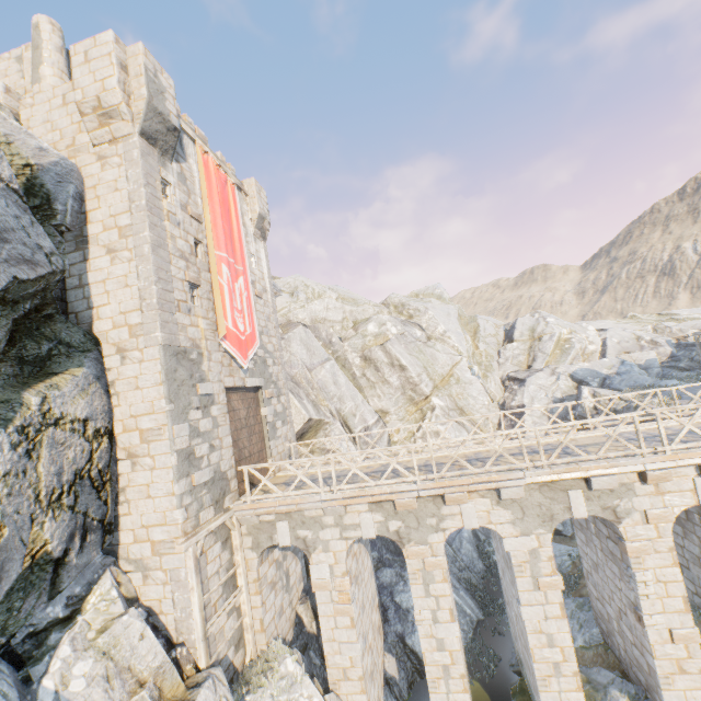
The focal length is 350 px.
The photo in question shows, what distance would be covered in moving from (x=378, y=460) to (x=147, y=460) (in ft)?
27.9

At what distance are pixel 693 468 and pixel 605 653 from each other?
7.63m

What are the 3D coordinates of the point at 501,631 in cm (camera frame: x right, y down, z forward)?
(638, 1191, 1486)

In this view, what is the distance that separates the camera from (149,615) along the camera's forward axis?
929 centimetres

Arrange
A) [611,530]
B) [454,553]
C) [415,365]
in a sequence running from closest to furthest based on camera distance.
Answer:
[611,530] < [454,553] < [415,365]

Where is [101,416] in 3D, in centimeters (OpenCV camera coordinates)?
(-668, 178, 940)

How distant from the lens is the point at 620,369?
1005 inches

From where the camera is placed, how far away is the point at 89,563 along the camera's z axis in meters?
8.16

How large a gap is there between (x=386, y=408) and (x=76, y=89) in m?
22.4

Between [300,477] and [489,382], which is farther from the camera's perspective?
[489,382]

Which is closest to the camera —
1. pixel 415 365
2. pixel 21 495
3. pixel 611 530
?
pixel 21 495

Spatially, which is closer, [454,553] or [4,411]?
[4,411]

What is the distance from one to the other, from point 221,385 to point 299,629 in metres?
9.67

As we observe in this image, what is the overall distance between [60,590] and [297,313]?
829 inches

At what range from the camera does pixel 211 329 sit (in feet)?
41.2

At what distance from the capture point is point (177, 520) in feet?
30.8

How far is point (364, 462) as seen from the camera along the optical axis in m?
14.7

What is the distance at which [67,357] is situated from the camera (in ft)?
30.1

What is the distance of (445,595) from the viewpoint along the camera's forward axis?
33.8 feet

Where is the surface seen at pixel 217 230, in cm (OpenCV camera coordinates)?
(-525, -473, 1384)

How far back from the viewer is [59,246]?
9156 mm

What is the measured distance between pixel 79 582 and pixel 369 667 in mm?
9065

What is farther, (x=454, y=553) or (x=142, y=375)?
(x=454, y=553)
